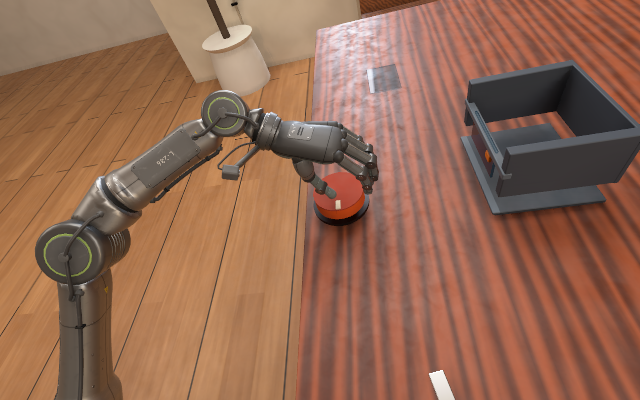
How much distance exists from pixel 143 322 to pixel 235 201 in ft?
2.506

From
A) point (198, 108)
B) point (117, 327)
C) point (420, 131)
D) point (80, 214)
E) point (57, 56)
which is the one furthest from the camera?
point (57, 56)

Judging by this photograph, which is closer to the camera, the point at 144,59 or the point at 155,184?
the point at 155,184

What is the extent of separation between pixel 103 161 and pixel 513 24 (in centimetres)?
279.4

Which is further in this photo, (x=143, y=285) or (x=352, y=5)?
(x=352, y=5)

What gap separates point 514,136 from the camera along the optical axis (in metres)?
0.694

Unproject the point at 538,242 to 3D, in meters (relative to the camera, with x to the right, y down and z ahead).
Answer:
(0.368, 0.072, 0.546)

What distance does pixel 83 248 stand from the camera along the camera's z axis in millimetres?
502

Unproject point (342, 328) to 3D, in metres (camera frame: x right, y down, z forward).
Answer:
(0.037, 0.209, 0.528)

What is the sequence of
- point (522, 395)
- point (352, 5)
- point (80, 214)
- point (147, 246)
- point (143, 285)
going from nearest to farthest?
point (522, 395) → point (80, 214) → point (143, 285) → point (147, 246) → point (352, 5)

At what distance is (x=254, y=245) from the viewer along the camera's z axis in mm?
1669

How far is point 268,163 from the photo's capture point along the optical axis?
2073 millimetres

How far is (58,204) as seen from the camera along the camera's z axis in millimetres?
2318

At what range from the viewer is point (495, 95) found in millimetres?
630

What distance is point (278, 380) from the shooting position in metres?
1.225

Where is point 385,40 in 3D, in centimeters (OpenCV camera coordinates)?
(22.9, -55.8, 113.5)

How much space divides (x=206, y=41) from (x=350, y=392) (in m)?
2.824

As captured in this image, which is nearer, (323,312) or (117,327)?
(323,312)

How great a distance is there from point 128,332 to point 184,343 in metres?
0.318

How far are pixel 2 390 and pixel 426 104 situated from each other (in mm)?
2133

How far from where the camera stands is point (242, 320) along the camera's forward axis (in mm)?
1416

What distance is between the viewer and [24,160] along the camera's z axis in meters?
2.886

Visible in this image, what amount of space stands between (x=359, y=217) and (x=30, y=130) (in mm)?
4069
